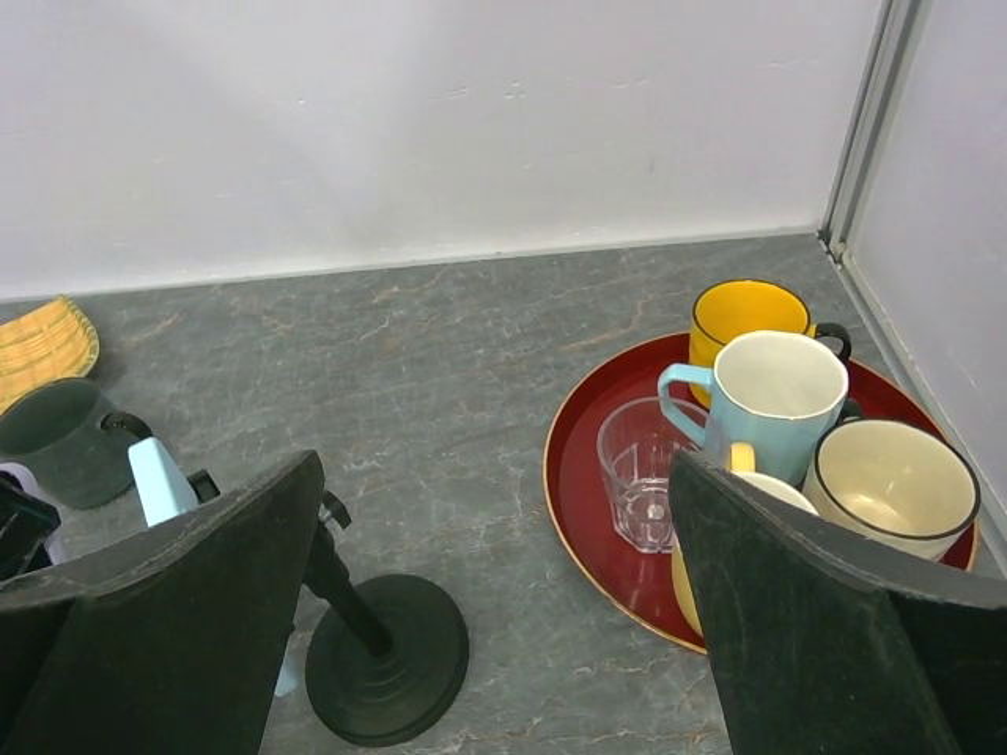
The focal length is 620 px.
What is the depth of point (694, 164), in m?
0.683
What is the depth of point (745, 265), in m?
0.667
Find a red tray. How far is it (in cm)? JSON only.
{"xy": [634, 581], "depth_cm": 43.2}
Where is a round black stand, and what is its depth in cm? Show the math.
Pixel: (379, 700)
Endpoints: (321, 718), (455, 604)
Size in the image = sqrt((455 - 321)^2 + (718 - 604)^2) = 176 px
Physical size ≈ 11.0 cm
Distance = focal length * physical size / size in the image = 620 * 11.0 / 176 = 38.8 cm
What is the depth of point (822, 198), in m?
0.705
